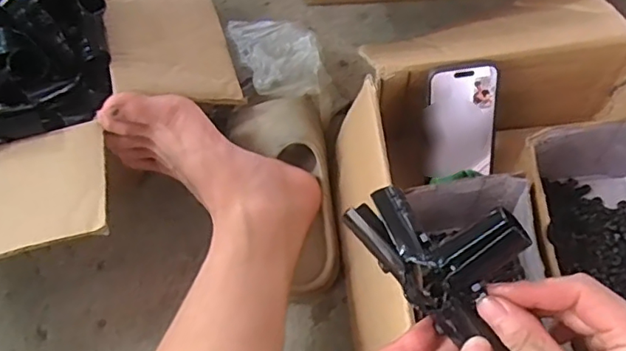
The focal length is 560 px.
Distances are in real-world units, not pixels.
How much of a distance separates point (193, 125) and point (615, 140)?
0.415 m

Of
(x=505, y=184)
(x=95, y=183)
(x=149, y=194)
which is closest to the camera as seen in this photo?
(x=95, y=183)

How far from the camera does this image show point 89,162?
0.487m

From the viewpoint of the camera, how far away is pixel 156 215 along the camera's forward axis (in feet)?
2.086

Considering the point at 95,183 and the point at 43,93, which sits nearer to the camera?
the point at 95,183

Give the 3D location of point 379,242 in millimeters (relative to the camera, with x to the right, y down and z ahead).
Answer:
(40, 41, 341)

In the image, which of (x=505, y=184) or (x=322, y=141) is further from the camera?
(x=322, y=141)

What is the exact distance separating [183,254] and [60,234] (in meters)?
0.191

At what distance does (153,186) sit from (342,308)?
10.35 inches

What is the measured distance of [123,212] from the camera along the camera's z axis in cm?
63.2

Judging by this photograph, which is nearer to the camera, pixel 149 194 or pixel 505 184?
pixel 505 184

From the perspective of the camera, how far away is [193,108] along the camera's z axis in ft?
1.746

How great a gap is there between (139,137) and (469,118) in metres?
0.324

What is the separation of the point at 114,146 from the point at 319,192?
20.4 centimetres

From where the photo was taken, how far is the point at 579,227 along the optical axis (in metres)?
0.579

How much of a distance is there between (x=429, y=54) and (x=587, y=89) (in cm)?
19.6

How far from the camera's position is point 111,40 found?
567 mm

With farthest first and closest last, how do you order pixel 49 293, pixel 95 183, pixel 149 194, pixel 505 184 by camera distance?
pixel 149 194
pixel 49 293
pixel 505 184
pixel 95 183

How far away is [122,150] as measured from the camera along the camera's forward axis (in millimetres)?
539

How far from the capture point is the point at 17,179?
48.4 centimetres

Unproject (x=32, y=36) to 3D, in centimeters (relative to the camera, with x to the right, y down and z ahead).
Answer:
(-27.3, -13.6, 54.2)

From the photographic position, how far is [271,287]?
0.456 meters

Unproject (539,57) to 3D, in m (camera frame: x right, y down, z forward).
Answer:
(0.225, -0.117, 0.552)
